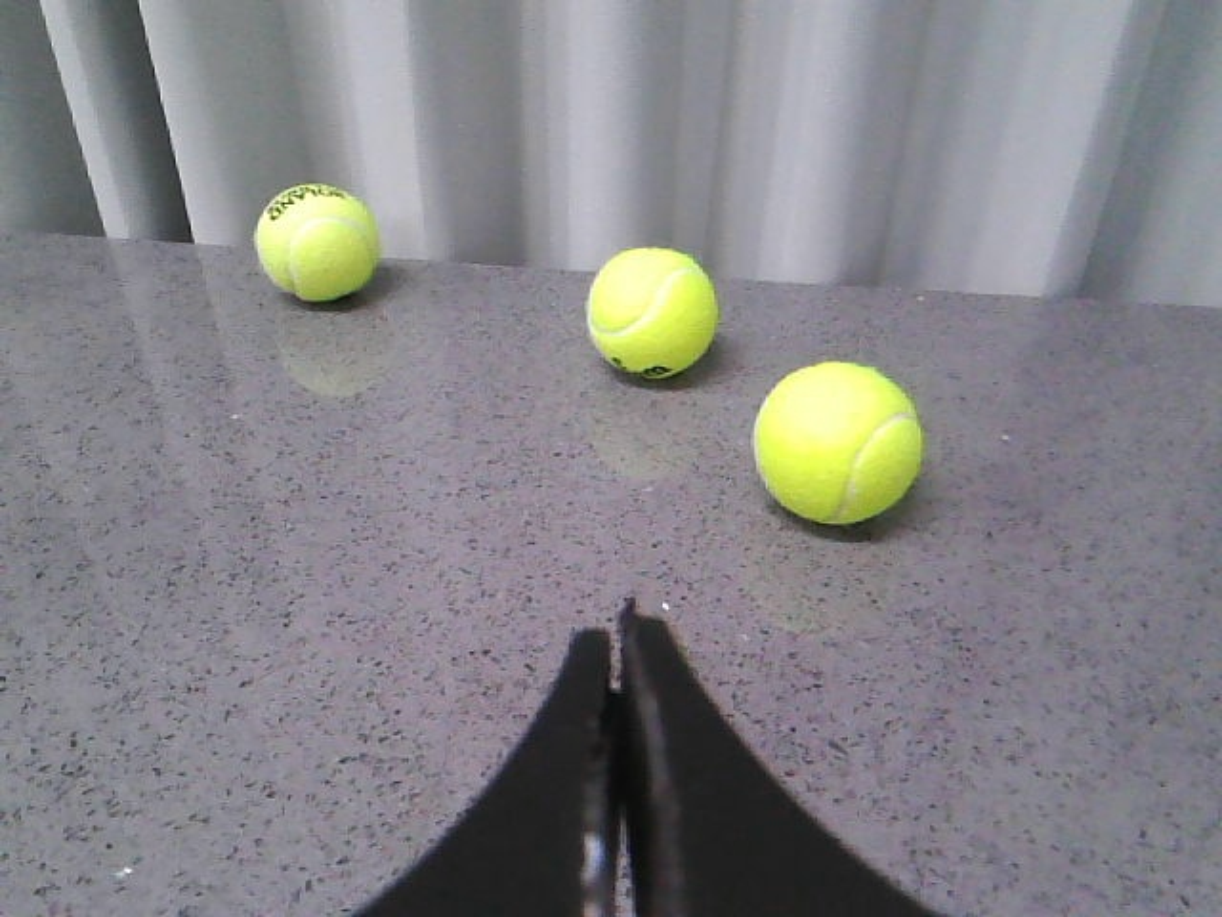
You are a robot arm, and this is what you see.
### Would a 3.7 in slot accommodate the tennis ball at (x=837, y=428) widthwise? Answer yes or no.
yes

### How much distance separates the camera from the tennis ball at (x=837, y=428)?
It's 14.2 in away.

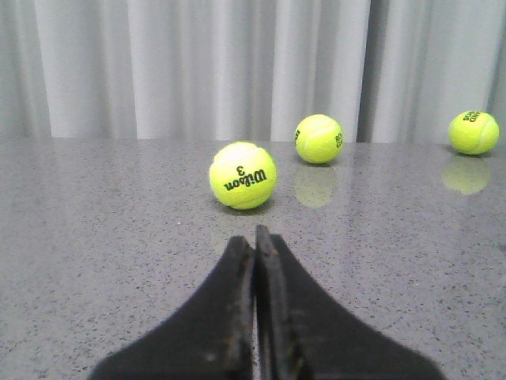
### How much distance separates the camera from the tennis ball at (x=243, y=176)?
It's 14.4 in away.

